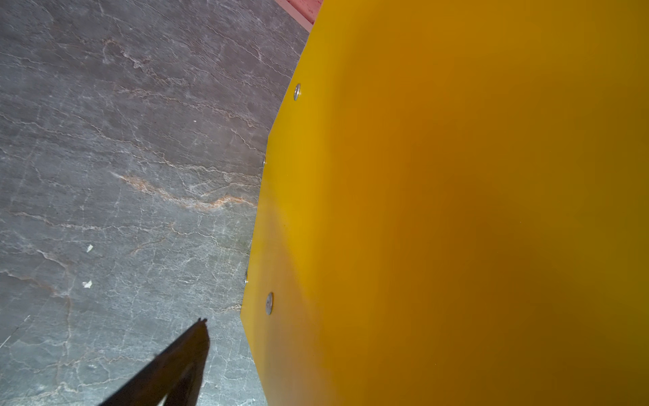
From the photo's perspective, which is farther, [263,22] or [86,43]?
[263,22]

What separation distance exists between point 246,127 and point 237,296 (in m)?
0.18

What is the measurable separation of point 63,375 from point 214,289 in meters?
0.12

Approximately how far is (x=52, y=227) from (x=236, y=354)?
19.6 centimetres

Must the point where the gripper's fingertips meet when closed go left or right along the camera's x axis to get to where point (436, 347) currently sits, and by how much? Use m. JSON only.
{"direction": "right", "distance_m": 0.021}

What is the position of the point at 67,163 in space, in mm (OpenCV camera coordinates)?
(-233, -32, 208)

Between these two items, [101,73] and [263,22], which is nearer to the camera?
[101,73]

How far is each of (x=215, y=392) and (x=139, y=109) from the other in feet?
0.92

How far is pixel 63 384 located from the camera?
0.18 meters

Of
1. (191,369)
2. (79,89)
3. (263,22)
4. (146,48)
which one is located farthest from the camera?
(263,22)

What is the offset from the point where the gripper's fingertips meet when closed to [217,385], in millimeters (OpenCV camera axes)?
(-101, 117, 129)

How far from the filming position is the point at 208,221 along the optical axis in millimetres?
246

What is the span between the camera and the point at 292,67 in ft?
1.07

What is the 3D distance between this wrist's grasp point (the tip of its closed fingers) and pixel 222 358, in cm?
19.3

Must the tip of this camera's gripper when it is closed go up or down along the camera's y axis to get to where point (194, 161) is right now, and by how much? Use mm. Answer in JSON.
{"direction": "up", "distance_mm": 92}

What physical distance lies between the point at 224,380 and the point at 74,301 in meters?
0.15

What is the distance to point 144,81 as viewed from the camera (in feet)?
0.81

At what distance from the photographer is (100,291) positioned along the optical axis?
7.94 inches

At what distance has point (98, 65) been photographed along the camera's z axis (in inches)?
9.12

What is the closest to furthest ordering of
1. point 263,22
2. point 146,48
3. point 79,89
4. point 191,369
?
point 191,369, point 79,89, point 146,48, point 263,22

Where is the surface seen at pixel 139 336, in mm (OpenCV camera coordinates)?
(-166, 114, 207)

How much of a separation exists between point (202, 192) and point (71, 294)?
0.428 ft

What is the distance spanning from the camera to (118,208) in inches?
8.56

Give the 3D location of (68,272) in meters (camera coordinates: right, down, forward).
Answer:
(-0.218, 0.057, 0.196)

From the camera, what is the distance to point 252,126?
286 mm

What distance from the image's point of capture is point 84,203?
208mm

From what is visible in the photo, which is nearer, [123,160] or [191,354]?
[191,354]
